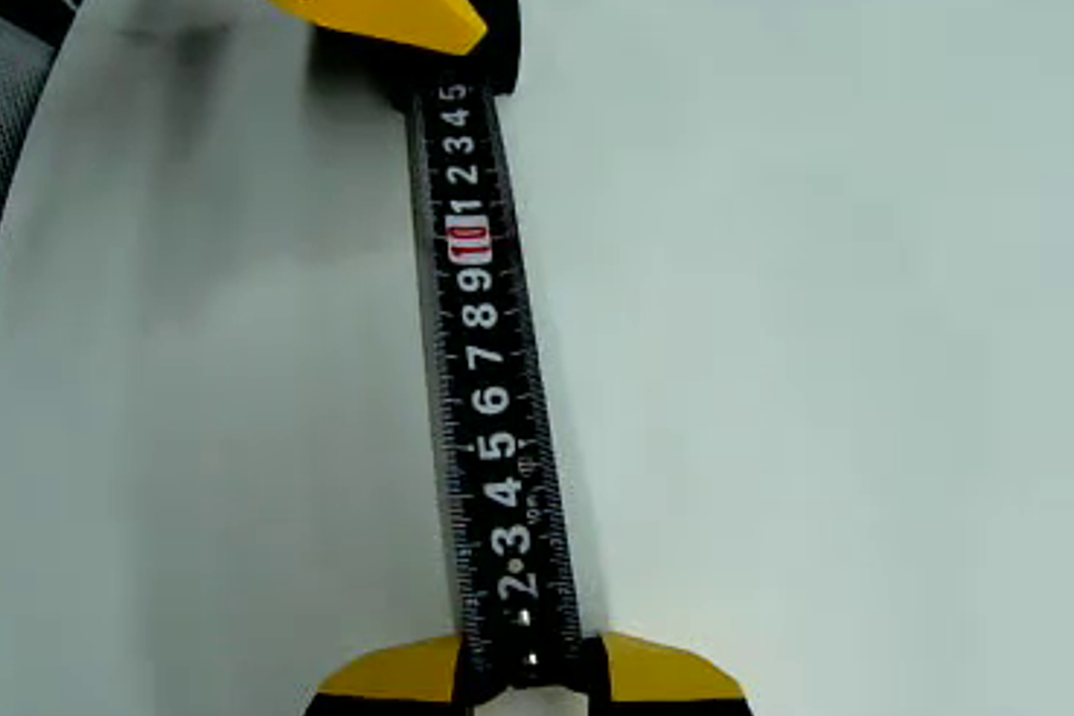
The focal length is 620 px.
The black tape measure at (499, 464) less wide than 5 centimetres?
Yes

